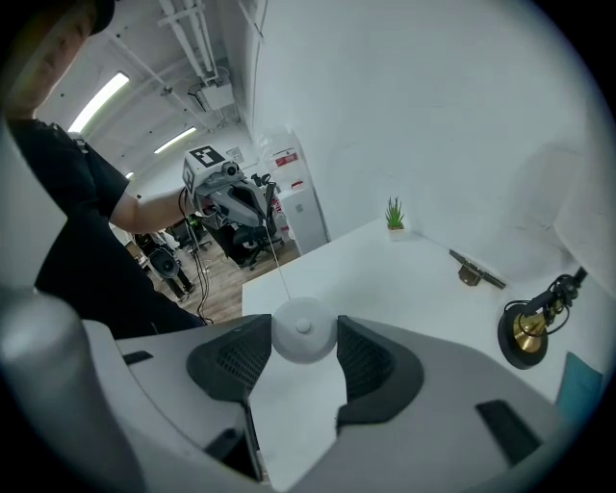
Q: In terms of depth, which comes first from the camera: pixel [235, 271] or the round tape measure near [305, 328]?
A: round tape measure near [305, 328]
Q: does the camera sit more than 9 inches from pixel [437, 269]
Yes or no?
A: Yes.
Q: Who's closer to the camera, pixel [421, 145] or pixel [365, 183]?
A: pixel [421, 145]
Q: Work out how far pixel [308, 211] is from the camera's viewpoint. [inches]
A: 49
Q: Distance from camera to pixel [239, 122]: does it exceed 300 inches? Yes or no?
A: No.
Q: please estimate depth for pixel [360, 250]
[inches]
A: 18
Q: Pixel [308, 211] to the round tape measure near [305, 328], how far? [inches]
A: 48
